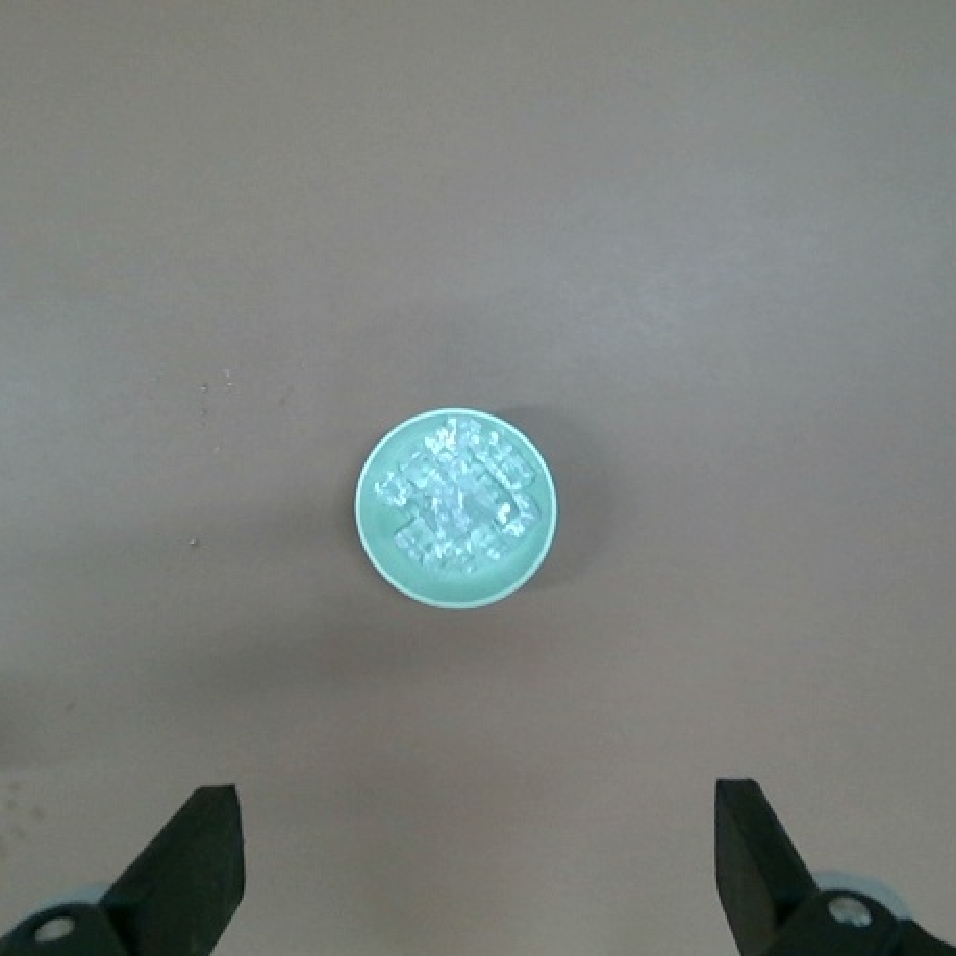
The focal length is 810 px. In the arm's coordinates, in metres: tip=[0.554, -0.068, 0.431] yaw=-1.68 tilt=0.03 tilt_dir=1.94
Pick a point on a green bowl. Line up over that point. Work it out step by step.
Green bowl: at (440, 588)
Spot straight below the gripper: (524, 515)
Gap right in the picture ≈ -0.059 m
Gap up in the picture ≈ -0.050 m
Picture right, in the arm's axes = (cos(yaw), sin(yaw)) = (cos(-1.68), sin(-1.68)) = (-0.109, -0.994)
Picture up, in the arm's axes = (-sin(yaw), cos(yaw)) = (0.994, -0.109)
Move = gap right · picture right + gap up · picture up = -0.059 · (-0.109, -0.994) + (-0.050) · (0.994, -0.109) = (-0.043, 0.064) m
New position = tip + move = (0.554, -0.068) + (-0.043, 0.064) = (0.511, -0.004) m
Distance to move = √((-0.043)² + 0.064²) = 0.077 m
Lined up to begin with (within 0.02 m)? 0.077 ≥ 0.02, so no
